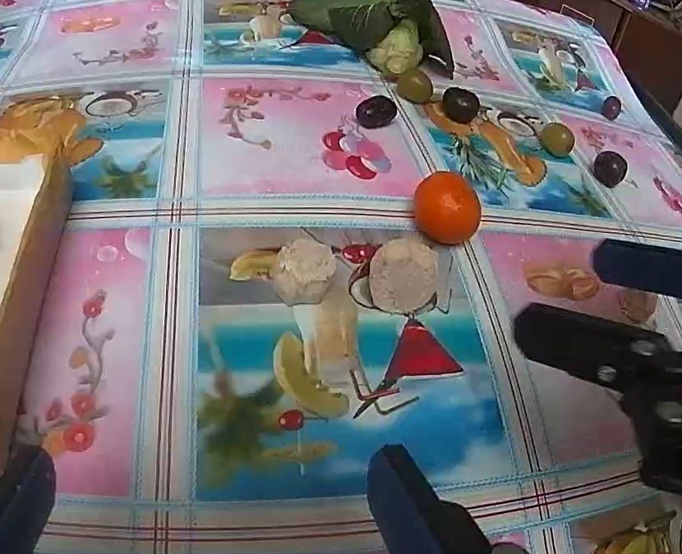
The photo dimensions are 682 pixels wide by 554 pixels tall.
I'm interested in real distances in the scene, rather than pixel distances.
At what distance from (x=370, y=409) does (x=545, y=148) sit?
0.260 metres

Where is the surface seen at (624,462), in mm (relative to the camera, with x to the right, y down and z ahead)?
(136, 78, 195)

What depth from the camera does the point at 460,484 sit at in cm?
17.5

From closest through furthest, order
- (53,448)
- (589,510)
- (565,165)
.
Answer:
(53,448) < (589,510) < (565,165)

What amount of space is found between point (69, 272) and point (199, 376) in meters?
0.079

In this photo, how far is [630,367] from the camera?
0.122m

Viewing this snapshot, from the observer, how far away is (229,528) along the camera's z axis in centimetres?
14.8

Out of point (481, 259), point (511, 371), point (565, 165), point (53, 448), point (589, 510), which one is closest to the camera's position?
point (53, 448)

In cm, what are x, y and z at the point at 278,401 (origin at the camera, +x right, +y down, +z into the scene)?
(-2.2, 4.6, 18.2)

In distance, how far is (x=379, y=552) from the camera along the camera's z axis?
15.4cm

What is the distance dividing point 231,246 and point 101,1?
1.103 feet

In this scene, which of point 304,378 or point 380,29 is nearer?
point 304,378

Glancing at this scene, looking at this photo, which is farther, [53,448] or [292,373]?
[292,373]

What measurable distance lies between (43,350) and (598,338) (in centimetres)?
19.8

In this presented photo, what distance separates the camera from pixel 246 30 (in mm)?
386

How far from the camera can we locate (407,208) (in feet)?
0.872

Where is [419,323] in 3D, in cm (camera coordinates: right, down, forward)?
(3.5, 2.0, 21.9)

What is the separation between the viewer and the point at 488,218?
0.900 feet

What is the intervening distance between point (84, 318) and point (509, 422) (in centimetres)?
18.1

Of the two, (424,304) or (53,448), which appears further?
(424,304)

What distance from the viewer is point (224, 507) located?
0.153 meters

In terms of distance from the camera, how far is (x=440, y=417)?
0.192 meters

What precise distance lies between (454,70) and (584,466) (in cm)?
32.5
